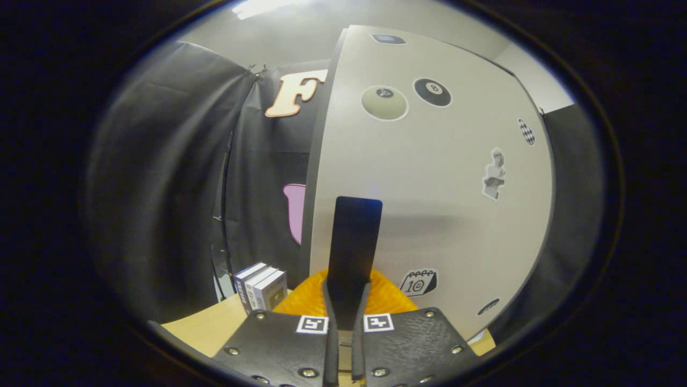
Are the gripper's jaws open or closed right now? The gripper looks closed or nearly closed, with its fingers close together around a dark, flat upright piece.
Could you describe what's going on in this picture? A wide fisheye view looks past a dark gripper toward a large pale grey panel decorated with several stickers. Black fabric hangs behind it, with colourful cut-out letters on the left. Some book-like or box-like items sit on a light wooden surface below.
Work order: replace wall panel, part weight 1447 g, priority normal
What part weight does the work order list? The work order lists a part weight of 1447 g.
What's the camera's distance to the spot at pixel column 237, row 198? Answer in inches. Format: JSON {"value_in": 29.0}
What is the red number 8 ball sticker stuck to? The 8 ball is black, not red; it's on the pale grey panel.
